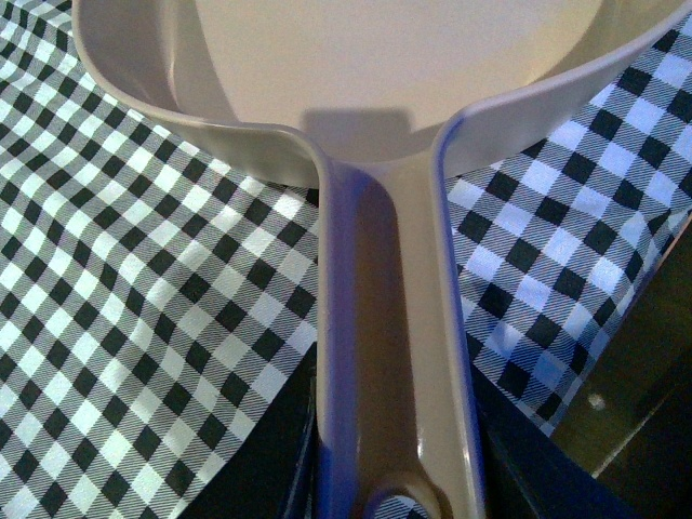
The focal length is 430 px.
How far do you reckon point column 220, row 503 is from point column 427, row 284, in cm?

5.5

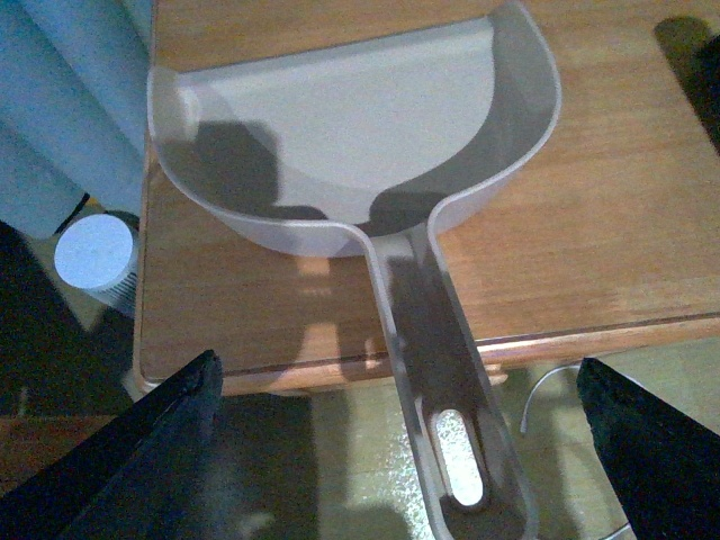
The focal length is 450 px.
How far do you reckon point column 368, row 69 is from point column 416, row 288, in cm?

18.2

